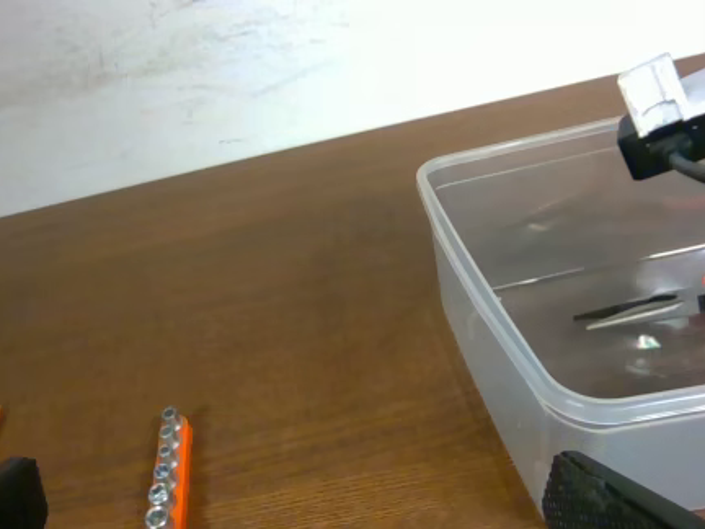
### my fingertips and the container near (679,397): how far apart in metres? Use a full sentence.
The straight-line distance between the gripper tips and the container is 0.138 meters.

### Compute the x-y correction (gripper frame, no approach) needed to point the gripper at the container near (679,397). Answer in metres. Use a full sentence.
In the gripper frame, pointing the fingers straight at the container near (679,397) calls for a shift of 0.119 meters to the right and 0.028 meters down.

